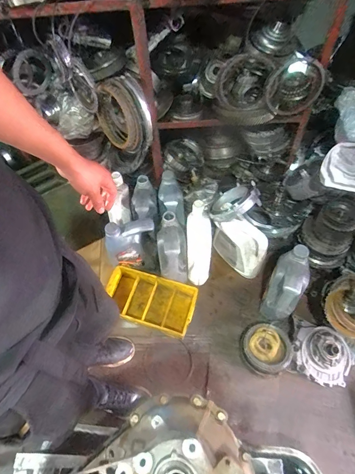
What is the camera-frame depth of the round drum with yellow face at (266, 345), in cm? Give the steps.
Edge pixels: (240, 348), (293, 348)
True size across the view ≈ 19.9 cm
Size in pixels = 293 − 240 = 53 px
Focal length ≈ 320 px
Distance from the camera = focal length × true size ÷ size in pixels = 320 × 19.9 ÷ 53 = 120.2 cm
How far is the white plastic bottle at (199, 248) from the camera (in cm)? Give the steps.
Edge pixels: (198, 199), (198, 287)
True size across the view ≈ 35.1 cm
Size in pixels = 287 − 199 = 88 px
Distance from the camera = focal length × true size ÷ size in pixels = 320 × 35.1 ÷ 88 = 127.6 cm
